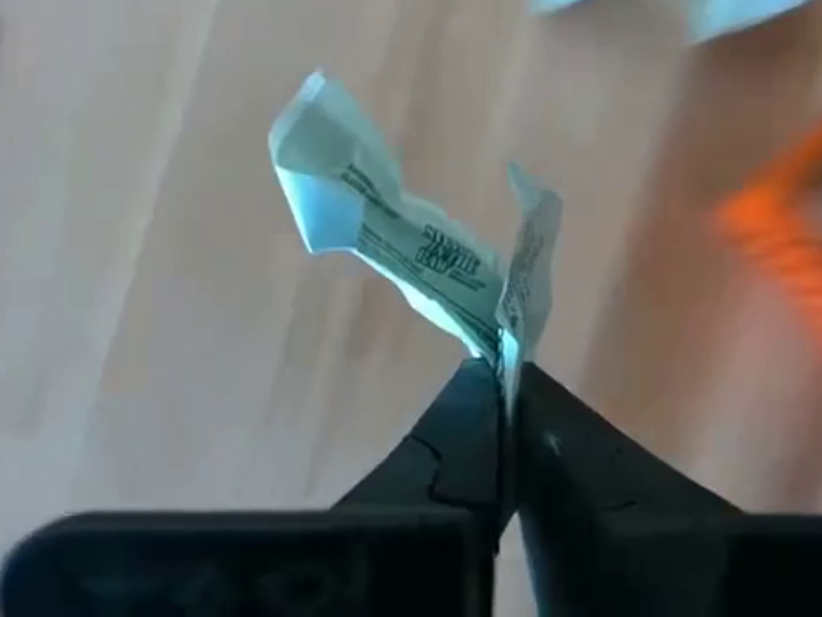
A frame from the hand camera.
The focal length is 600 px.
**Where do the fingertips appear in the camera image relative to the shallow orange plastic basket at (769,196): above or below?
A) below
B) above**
A)

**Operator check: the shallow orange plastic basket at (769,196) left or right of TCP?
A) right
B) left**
A)

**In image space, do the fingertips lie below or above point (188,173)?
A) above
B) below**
B)

